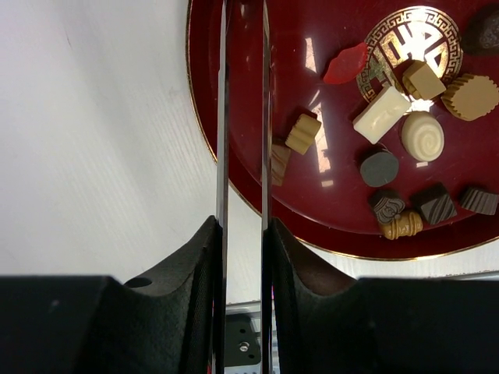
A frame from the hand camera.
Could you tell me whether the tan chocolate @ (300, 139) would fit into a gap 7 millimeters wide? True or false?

False

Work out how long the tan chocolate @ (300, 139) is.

Probably 26 millimeters.

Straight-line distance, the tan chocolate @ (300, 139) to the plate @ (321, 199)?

They're about 65 millimeters apart.

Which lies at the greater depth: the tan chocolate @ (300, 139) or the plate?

The plate, by depth.

